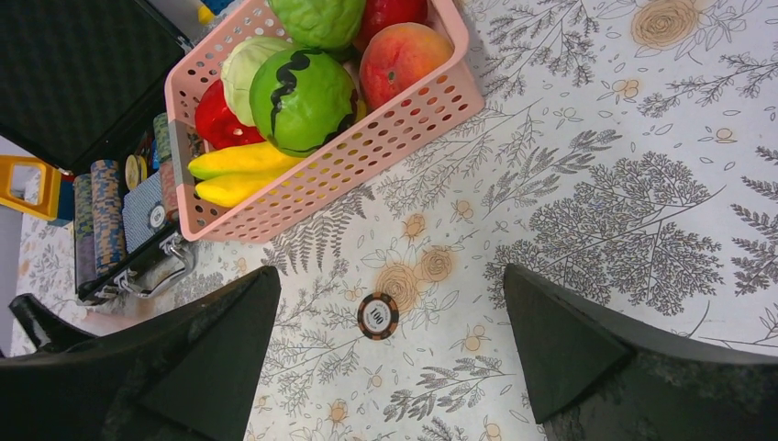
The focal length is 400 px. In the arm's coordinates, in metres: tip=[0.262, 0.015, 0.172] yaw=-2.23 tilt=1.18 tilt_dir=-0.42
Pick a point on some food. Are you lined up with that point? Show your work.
Food: at (409, 50)
Where the gripper would land if lowered vertically: (505, 298)
Gap right in the image ≈ -0.037 m
Gap up in the image ≈ 0.174 m
Image right, in the arm's axes = (cos(yaw), sin(yaw)) = (cos(-2.23), sin(-2.23)) = (-0.612, -0.790)
Image up, in the arm's axes = (-sin(yaw), cos(yaw)) = (0.790, -0.612)
Move = gap right × image right + gap up × image up = -0.037 × (-0.612, -0.790) + 0.174 × (0.790, -0.612) = (0.160, -0.077) m
Target = tip + move = (0.262, 0.015) + (0.160, -0.077) = (0.422, -0.062) m
Length of the move = √(0.160² + (-0.077)²) = 0.178 m
Lined up (within 0.02 m)? 0.178 ≥ 0.02, so no
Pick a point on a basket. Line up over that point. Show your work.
Basket: at (441, 101)
Where the gripper would land if lowered vertically: (505, 298)
Gap right in the image ≈ -0.025 m
Gap up in the image ≈ 0.143 m
Image right, in the arm's axes = (cos(yaw), sin(yaw)) = (cos(-2.23), sin(-2.23)) = (-0.612, -0.790)
Image up, in the arm's axes = (-sin(yaw), cos(yaw)) = (0.790, -0.612)
Move = gap right × image right + gap up × image up = -0.025 × (-0.612, -0.790) + 0.143 × (0.790, -0.612) = (0.128, -0.068) m
Target = tip + move = (0.262, 0.015) + (0.128, -0.068) = (0.390, -0.053) m
Length of the move = √(0.128² + (-0.068)²) = 0.145 m
Lined up to begin with (within 0.02 m)? 0.145 ≥ 0.02, so no
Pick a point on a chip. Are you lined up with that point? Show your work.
Chip: at (379, 312)
Where the gripper would land if lowered vertically: (505, 298)
Gap right in the image ≈ -0.106 m
Gap up in the image ≈ -0.009 m
Image right, in the arm's axes = (cos(yaw), sin(yaw)) = (cos(-2.23), sin(-2.23)) = (-0.612, -0.790)
Image up, in the arm's axes = (-sin(yaw), cos(yaw)) = (0.790, -0.612)
Move = gap right × image right + gap up × image up = -0.106 × (-0.612, -0.790) + (-0.009) × (0.790, -0.612) = (0.058, 0.089) m
Target = tip + move = (0.262, 0.015) + (0.058, 0.089) = (0.320, 0.104) m
Length of the move = √(0.058² + 0.089²) = 0.106 m
Lined up (within 0.02 m)? 0.106 ≥ 0.02, so no
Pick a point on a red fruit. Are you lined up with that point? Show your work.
Red fruit: at (219, 128)
Where the gripper would land if lowered vertically: (505, 298)
Gap right in the image ≈ -0.264 m
Gap up in the image ≈ 0.177 m
Image right, in the arm's axes = (cos(yaw), sin(yaw)) = (cos(-2.23), sin(-2.23)) = (-0.612, -0.790)
Image up, in the arm's axes = (-sin(yaw), cos(yaw)) = (0.790, -0.612)
Move = gap right × image right + gap up × image up = -0.264 × (-0.612, -0.790) + 0.177 × (0.790, -0.612) = (0.301, 0.100) m
Target = tip + move = (0.262, 0.015) + (0.301, 0.100) = (0.563, 0.115) m
Length of the move = √(0.301² + 0.100²) = 0.317 m
Lined up (within 0.02 m)? 0.317 ≥ 0.02, so no
